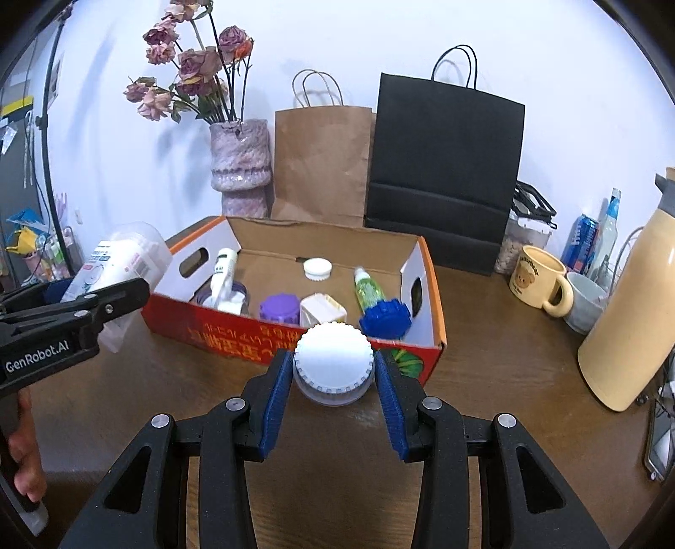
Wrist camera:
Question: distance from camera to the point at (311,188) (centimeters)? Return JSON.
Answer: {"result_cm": 47.6}

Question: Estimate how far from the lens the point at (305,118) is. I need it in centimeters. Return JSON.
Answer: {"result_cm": 42.2}

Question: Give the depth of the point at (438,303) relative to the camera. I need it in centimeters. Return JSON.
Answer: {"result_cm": 22.2}

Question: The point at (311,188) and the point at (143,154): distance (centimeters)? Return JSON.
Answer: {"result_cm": 63.3}

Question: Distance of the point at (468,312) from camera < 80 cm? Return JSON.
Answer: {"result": true}

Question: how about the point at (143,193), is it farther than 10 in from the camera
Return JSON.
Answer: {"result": true}

